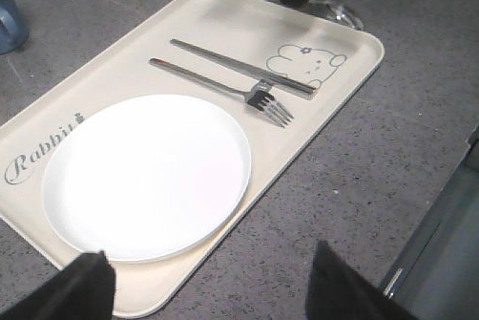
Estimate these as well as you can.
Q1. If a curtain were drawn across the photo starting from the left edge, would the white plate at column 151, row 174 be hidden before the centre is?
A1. yes

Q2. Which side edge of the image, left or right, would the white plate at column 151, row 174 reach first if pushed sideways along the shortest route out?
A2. left

